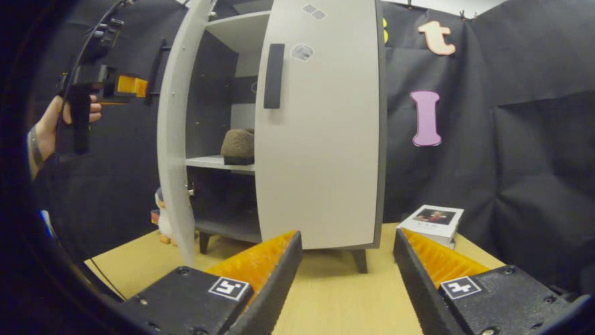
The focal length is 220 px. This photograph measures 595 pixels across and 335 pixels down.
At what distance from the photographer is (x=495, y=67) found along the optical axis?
615 millimetres

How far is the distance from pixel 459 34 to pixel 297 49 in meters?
1.111

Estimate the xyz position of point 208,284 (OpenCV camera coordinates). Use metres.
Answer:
(-0.045, 0.061, 0.078)

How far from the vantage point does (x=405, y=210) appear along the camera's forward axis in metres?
0.932

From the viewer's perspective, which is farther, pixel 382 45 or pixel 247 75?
pixel 247 75

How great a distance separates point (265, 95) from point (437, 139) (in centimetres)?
85.1

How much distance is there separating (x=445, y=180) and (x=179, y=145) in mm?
1097

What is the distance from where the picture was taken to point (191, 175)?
54.6cm

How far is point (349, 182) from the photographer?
1.374 ft

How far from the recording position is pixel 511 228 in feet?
2.109

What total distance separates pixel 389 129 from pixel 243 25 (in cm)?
75.9

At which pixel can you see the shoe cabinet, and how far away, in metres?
(289,101), 0.397 metres

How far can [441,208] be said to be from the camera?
64.5 cm

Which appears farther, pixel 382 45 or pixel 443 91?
pixel 443 91

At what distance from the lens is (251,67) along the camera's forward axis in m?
0.719

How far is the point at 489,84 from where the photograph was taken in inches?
27.00

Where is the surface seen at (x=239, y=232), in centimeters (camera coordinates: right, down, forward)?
(-15.1, 18.5, 50.7)

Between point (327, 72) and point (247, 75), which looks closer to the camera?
point (327, 72)
